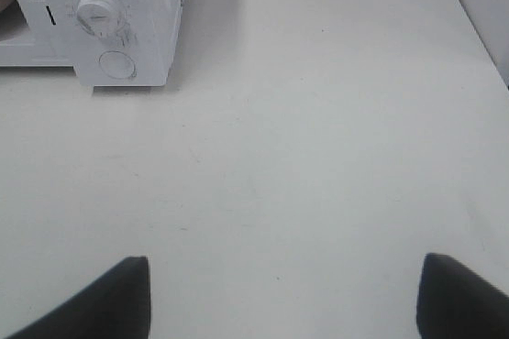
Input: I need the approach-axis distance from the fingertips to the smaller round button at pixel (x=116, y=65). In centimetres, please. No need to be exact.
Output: 39cm
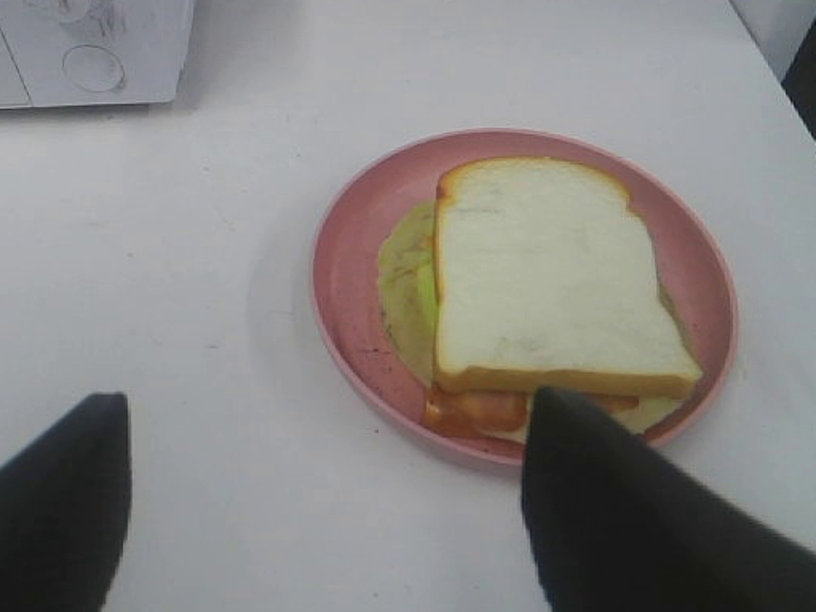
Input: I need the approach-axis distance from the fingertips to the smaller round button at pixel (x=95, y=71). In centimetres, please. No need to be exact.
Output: 40cm
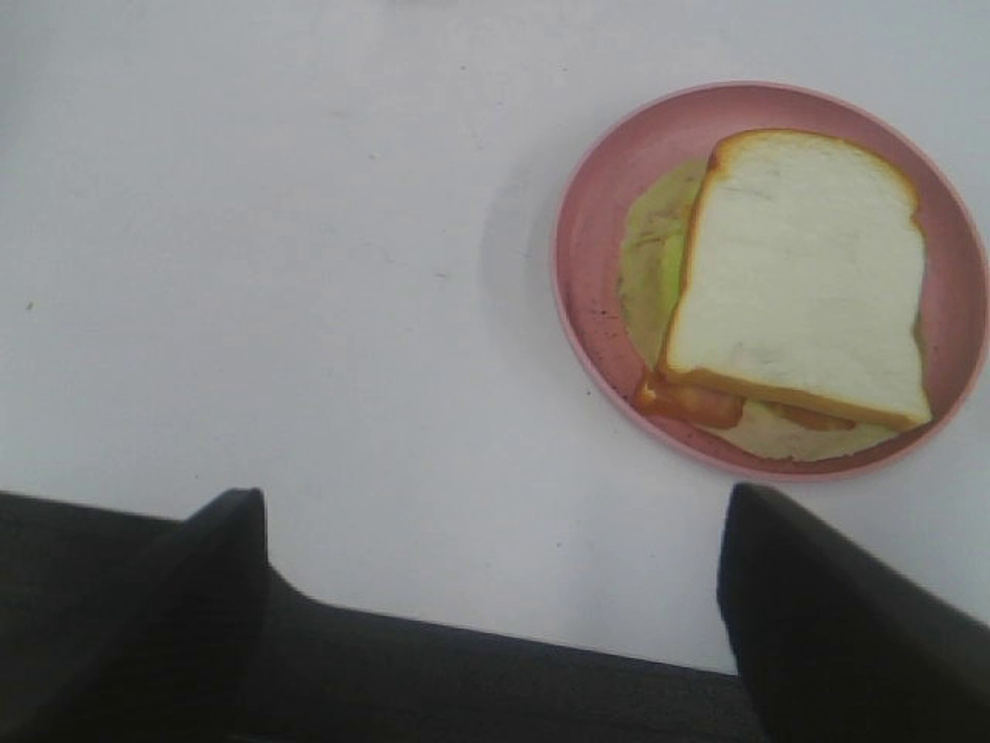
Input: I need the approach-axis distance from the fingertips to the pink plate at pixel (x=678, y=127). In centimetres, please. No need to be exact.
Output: 32cm
